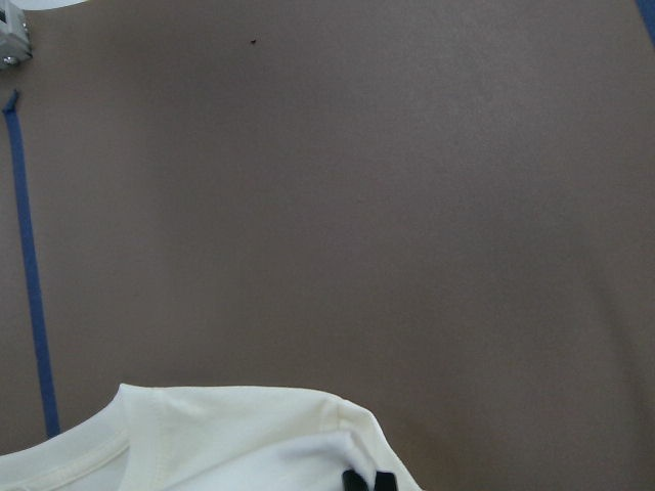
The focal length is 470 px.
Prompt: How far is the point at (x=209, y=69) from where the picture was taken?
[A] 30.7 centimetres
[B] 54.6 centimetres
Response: [A]

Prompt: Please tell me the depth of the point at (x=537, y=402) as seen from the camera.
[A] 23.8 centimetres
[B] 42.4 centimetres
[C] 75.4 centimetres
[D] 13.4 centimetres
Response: [A]

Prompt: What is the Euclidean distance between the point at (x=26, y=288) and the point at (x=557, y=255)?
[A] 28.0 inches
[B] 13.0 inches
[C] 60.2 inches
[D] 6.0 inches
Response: [B]

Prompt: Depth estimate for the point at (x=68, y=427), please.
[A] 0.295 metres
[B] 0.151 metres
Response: [A]

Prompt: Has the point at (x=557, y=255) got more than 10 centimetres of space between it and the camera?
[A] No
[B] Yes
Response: [B]

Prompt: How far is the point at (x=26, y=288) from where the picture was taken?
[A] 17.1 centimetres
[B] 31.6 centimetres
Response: [B]

